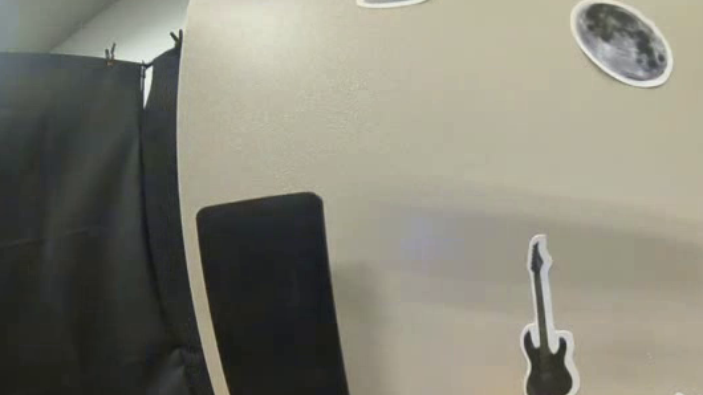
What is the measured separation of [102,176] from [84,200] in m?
0.084

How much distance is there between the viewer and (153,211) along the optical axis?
965mm

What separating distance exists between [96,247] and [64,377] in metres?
0.327

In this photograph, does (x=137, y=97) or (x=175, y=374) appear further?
(x=137, y=97)

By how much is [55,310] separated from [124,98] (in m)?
0.620

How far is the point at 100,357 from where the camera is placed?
75.4 cm

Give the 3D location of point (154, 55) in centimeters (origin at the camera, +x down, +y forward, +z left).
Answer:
(-48.8, 106.6, 54.4)

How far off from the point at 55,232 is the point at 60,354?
289mm

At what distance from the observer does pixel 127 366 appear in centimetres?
79.5

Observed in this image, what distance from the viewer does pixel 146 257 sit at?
93.8cm

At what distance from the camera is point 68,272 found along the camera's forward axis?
775mm

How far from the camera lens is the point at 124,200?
944 mm

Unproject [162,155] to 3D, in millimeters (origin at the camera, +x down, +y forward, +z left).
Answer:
(-139, 981, 450)

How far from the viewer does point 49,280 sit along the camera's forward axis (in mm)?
732

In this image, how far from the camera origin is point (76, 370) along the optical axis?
697 millimetres
